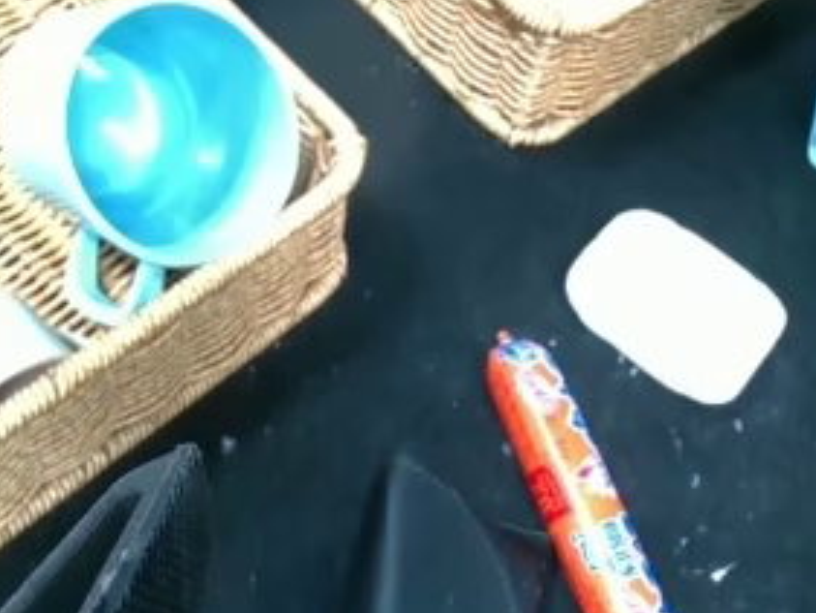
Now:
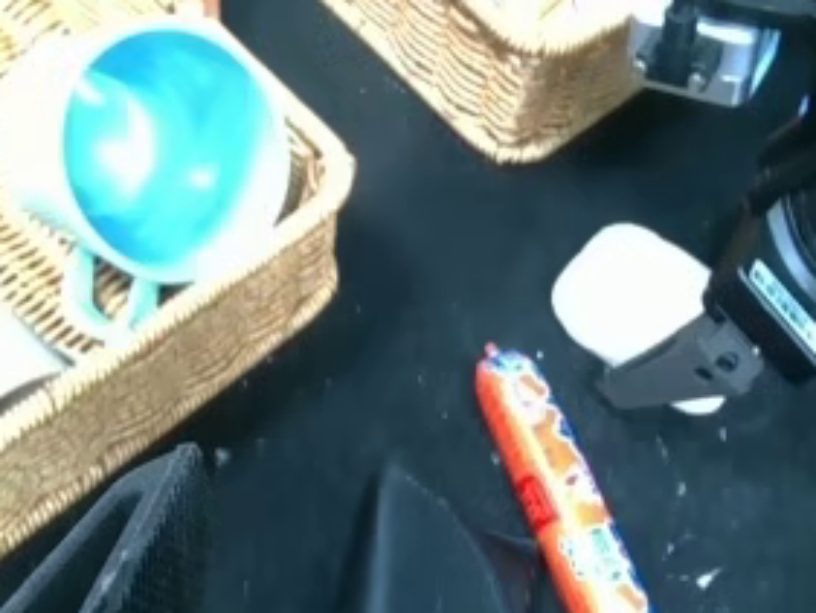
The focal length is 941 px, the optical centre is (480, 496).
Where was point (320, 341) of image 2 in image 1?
[328, 327]
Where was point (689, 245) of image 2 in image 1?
[706, 233]
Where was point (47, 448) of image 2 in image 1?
[50, 436]
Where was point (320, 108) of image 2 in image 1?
[330, 87]
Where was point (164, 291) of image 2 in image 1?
[169, 275]
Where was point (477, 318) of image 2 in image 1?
[489, 304]
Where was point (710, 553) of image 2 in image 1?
[724, 547]
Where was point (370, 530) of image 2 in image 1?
[379, 522]
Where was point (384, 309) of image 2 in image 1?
[394, 295]
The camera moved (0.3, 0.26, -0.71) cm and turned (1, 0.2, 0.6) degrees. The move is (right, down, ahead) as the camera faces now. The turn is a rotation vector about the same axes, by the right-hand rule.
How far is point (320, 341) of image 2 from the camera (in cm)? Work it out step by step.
Match in image 1: (328, 327)
Lens distortion: small
Without the rotation = (328, 327) rotated by (-1, -0.2, -0.6) degrees = (323, 345)
Shift in y = 345 − 341 = 4 px, too small to triangulate
Depth ≈ 38.0 cm
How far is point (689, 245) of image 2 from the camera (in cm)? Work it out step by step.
Match in image 1: (706, 233)
Lens distortion: small
Without the rotation = (706, 233) rotated by (-1, -0.2, -0.6) degrees = (699, 249)
Shift in x = 699 − 689 = 10 px
Pixels from centre = 699 − 480 = 219 px
Depth = (focal length × move right − pixels from centre × move ahead) / shift = (941 × 0.3 − 219 × (-0.71)) / 10 = (282.3 − (-155.49)) / 10 = 437.79 / 10 = 43.8 cm
